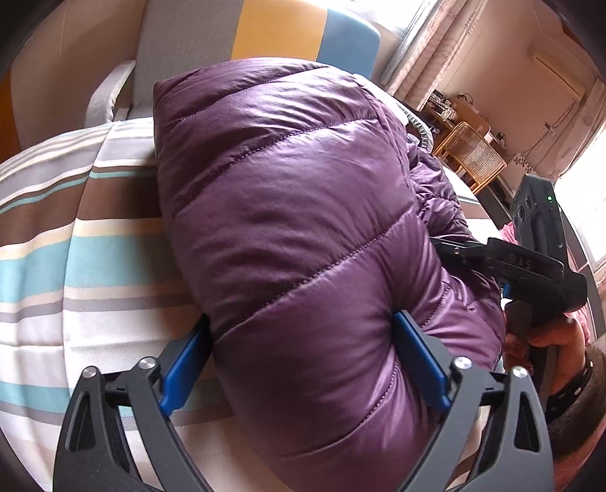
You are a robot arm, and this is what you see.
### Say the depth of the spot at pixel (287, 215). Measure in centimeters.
9.4 cm

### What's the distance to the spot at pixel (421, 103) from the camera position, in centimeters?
130.0 cm

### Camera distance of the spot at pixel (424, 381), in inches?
3.0 in

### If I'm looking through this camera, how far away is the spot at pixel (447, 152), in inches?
51.8 in

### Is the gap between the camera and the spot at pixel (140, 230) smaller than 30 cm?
Yes

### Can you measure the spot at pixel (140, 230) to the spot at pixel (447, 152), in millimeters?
1805 mm

